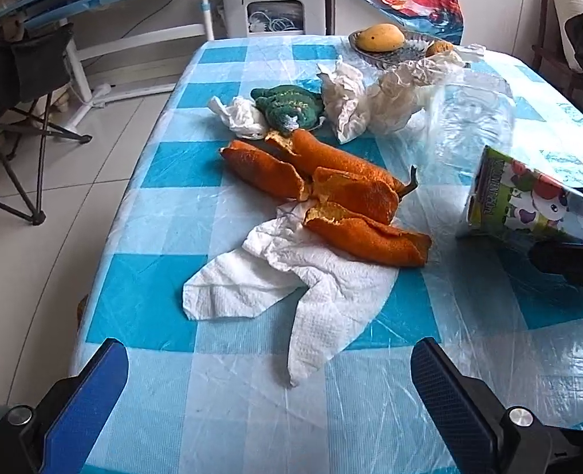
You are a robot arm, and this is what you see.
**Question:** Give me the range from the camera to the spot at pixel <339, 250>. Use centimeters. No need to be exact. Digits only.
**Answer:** 17

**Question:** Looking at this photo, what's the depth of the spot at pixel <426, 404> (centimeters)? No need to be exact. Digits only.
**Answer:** 9

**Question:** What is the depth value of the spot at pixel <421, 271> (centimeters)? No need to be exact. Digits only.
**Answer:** 17

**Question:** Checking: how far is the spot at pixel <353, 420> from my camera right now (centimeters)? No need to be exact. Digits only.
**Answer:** 12

